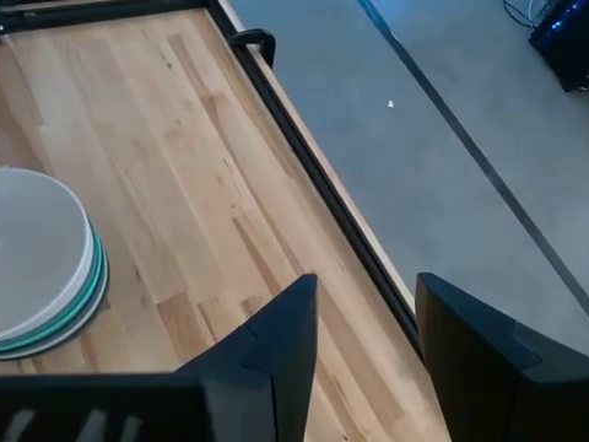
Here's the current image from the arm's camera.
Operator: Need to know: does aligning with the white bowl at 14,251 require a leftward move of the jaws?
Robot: yes
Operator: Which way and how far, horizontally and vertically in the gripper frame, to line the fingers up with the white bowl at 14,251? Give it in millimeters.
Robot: Move the gripper 300 mm left and 94 mm down.
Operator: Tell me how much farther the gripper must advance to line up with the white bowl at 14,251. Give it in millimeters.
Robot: 230 mm in the pointing direction.
